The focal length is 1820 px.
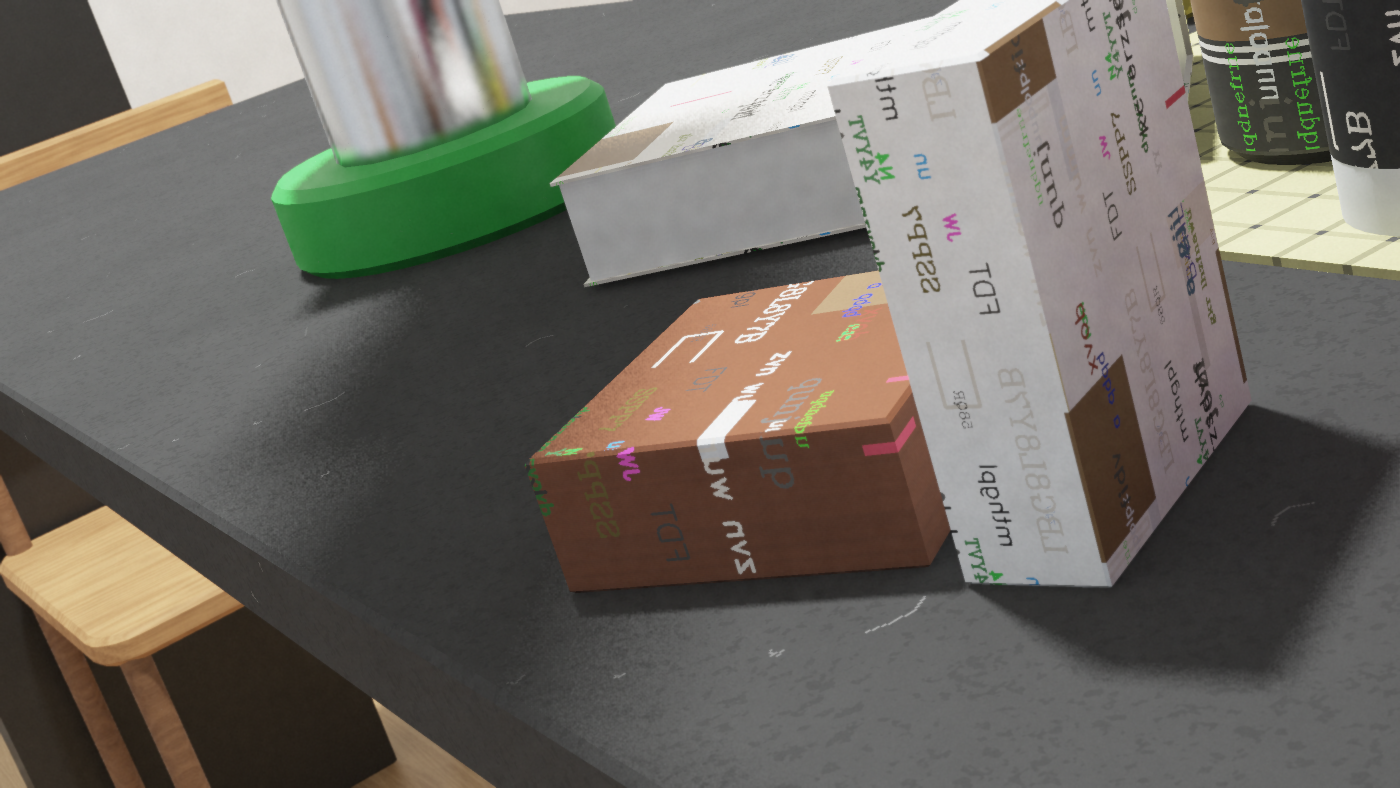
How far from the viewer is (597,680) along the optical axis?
0.999ft

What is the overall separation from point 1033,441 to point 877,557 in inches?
1.72

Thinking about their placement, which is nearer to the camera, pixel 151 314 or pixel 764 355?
pixel 764 355

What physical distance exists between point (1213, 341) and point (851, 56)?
28.2 centimetres

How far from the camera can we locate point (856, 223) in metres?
0.512

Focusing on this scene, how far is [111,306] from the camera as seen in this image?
753 millimetres

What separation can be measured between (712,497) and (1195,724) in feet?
0.338

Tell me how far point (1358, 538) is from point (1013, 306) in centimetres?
6.3

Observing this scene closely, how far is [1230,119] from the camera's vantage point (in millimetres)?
453

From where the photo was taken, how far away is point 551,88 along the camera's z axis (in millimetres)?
709

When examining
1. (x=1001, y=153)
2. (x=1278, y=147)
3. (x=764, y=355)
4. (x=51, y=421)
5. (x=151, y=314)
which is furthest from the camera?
(x=151, y=314)

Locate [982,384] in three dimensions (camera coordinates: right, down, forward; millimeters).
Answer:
(43, -1, 277)

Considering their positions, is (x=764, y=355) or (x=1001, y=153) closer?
(x=1001, y=153)

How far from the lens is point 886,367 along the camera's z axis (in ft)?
1.051

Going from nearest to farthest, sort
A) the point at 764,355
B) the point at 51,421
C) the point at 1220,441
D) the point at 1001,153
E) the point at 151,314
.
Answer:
the point at 1001,153
the point at 1220,441
the point at 764,355
the point at 51,421
the point at 151,314

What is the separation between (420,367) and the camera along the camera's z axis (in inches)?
20.52

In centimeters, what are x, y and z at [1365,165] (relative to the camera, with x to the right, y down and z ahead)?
(13.9, -4.8, 37.9)

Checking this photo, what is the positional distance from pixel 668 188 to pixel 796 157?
39 mm

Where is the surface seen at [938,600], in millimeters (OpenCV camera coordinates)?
(39, 34, 295)

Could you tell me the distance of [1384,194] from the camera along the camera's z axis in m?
0.378

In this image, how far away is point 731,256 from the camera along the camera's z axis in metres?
0.533

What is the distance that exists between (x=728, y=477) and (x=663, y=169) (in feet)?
0.726
